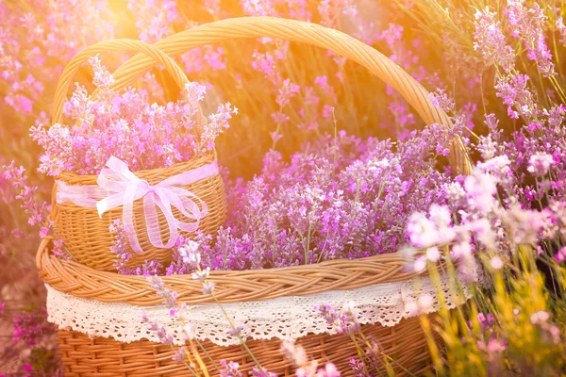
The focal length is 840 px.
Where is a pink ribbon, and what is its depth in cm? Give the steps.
Pixel: (153, 196)
Edge pixels: (58, 190), (206, 207)
Apparent size = √((206 - 58)² + (207 - 190)²) = 149 px
True size ≈ 15.7 cm
Distance from the camera = focal length · true size / apparent size = 840 · 15.7 / 149 = 88.5 cm
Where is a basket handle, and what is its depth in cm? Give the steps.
Pixel: (315, 40)
Edge pixels: (157, 42), (445, 113)
Apparent size = √((445 - 157)² + (113 - 42)²) = 297 px
True size ≈ 33.0 cm
Distance from the camera = focal length · true size / apparent size = 840 · 33.0 / 297 = 93.3 cm
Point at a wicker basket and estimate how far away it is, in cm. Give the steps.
Pixel: (94, 226)
Edge pixels: (128, 40), (128, 264)
Apparent size = 264 - 40 = 224 px
True size ≈ 24.5 cm
Distance from the camera = focal length · true size / apparent size = 840 · 24.5 / 224 = 91.9 cm
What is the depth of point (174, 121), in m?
0.96
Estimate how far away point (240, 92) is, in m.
1.23
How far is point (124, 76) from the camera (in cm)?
99.4
